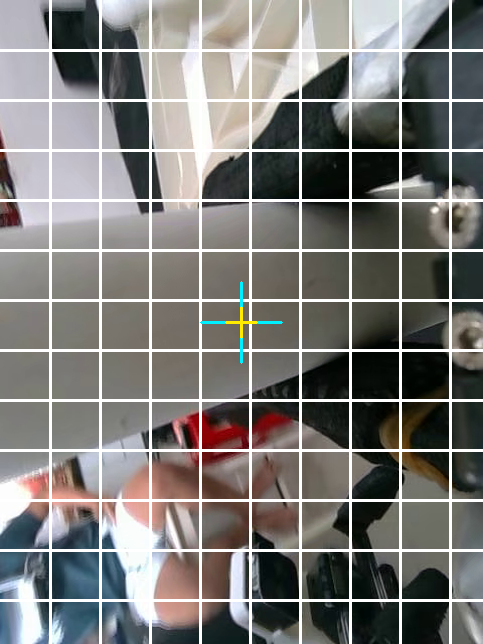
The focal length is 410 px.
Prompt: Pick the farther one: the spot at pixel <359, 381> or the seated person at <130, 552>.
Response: the seated person at <130, 552>

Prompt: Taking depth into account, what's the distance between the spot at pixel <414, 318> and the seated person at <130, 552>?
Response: 124.6 cm

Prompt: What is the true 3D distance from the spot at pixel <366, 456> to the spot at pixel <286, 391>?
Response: 1.7 cm

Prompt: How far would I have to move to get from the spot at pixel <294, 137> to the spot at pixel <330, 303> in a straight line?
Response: 2.6 cm

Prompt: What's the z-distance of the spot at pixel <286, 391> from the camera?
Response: 7.3 cm

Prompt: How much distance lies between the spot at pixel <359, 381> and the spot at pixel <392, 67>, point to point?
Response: 4.9 cm

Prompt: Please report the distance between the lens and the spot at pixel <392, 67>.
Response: 6.3 cm

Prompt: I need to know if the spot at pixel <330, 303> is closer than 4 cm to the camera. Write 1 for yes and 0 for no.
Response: 0

